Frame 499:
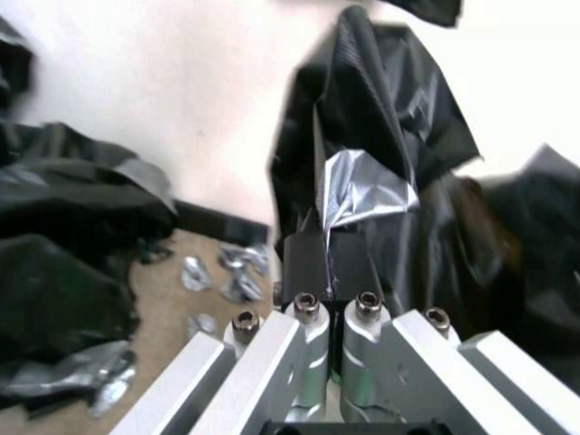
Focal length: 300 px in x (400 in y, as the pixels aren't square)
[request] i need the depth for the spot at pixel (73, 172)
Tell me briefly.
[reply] About 37.3 centimetres.
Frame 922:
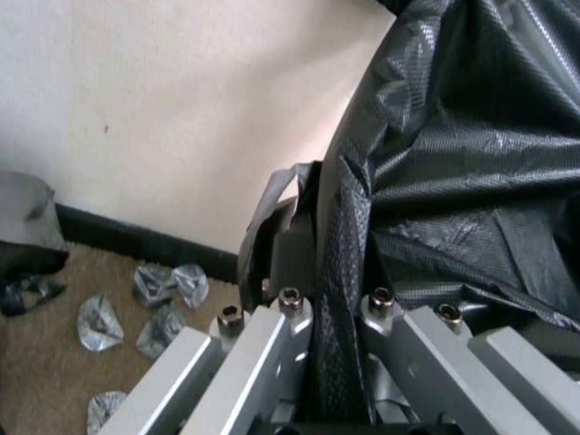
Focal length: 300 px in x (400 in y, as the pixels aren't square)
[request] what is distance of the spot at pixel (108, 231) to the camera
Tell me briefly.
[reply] It's 42.3 centimetres away.
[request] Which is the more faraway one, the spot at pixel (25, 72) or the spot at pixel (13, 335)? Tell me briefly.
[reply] My answer is the spot at pixel (13, 335).
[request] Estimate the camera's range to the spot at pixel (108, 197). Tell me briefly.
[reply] That's 39.5 centimetres.
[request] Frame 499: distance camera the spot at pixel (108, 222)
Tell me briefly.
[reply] Roughly 41.3 centimetres.
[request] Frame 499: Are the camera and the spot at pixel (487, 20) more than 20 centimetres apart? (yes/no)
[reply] yes
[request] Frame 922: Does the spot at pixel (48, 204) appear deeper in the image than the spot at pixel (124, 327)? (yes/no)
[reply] no
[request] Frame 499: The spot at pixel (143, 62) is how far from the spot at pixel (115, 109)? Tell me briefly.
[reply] Estimated: 8.8 centimetres.
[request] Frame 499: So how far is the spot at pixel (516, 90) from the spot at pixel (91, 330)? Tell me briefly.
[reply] roughly 66.6 centimetres
